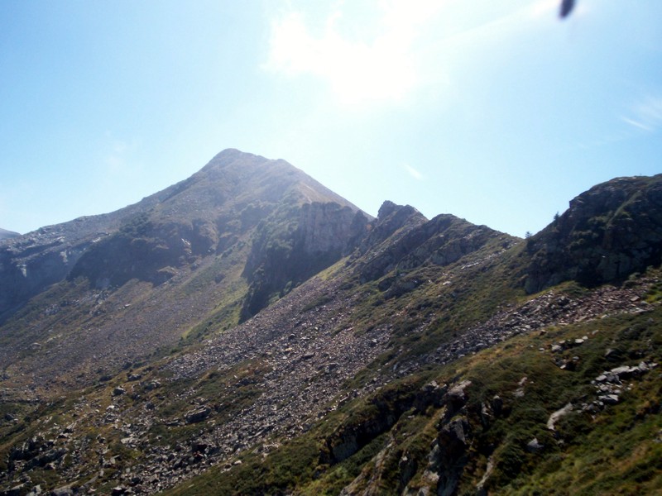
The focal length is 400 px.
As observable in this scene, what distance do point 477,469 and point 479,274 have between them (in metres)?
50.9

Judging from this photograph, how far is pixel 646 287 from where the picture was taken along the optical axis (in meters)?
46.4

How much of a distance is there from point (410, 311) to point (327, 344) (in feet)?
53.7

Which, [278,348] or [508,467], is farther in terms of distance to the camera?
[278,348]

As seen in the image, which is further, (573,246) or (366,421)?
(573,246)

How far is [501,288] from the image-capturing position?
6406 centimetres

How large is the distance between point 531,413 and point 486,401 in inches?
141

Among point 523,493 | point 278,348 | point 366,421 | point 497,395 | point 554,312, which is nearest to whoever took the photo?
point 523,493

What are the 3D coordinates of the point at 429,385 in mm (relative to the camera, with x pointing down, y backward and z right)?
(14213, -41406, 10201)

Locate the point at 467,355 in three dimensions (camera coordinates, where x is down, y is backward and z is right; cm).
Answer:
(1311, -4872, 1652)

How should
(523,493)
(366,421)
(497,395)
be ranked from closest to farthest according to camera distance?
1. (523,493)
2. (497,395)
3. (366,421)

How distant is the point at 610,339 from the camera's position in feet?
115

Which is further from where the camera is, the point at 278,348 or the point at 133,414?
the point at 278,348

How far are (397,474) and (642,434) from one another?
1682 centimetres

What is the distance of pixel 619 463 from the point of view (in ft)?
70.7

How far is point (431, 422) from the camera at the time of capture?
35031mm

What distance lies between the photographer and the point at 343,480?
120ft

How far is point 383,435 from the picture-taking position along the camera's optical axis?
4088 centimetres

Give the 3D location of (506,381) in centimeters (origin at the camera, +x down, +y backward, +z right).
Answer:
(1137, -3416, 1489)

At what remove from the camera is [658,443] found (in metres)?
21.3

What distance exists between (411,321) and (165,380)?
4900 centimetres

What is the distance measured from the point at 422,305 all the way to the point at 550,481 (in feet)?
159

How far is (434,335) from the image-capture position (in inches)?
2350
